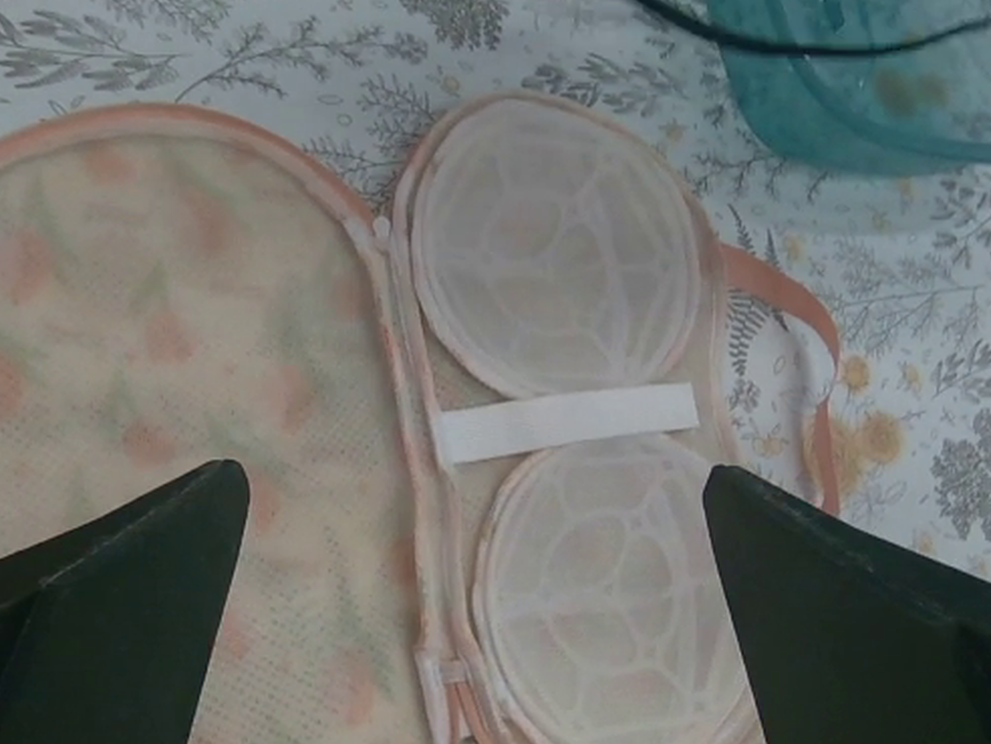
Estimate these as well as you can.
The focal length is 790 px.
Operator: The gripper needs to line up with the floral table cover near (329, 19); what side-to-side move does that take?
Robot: Left: 2.9 inches.
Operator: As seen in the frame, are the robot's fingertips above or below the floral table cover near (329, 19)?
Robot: Below.
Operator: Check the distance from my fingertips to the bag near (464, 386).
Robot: 7.7 inches.
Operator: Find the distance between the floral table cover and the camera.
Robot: 14.8 inches.
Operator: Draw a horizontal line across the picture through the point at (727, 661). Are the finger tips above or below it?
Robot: Above.
